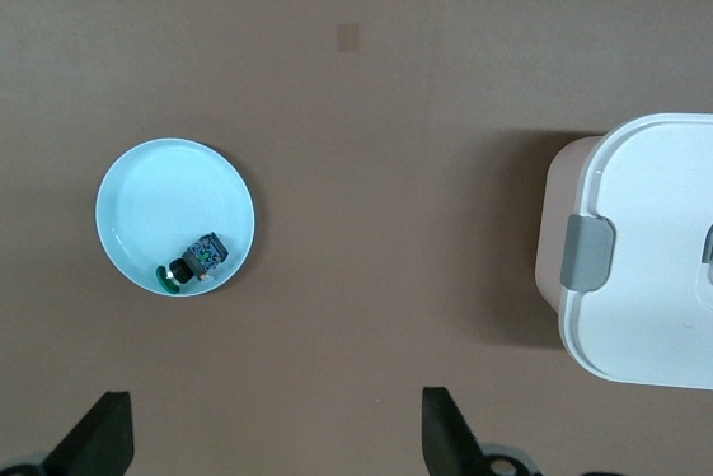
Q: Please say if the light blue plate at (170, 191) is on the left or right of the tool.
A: Left for the light blue plate at (170, 191).
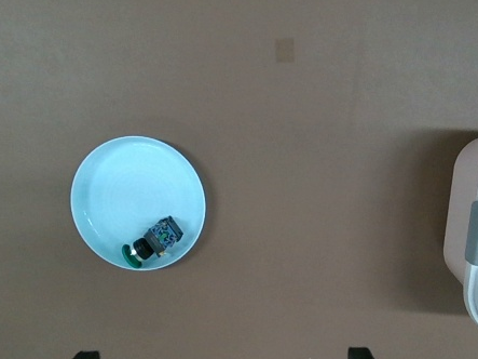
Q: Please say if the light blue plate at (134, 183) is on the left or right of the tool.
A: Left for the light blue plate at (134, 183).
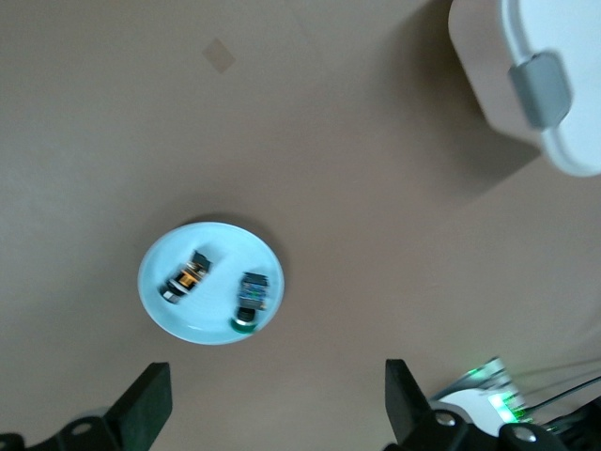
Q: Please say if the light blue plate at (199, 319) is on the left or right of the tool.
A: Left for the light blue plate at (199, 319).
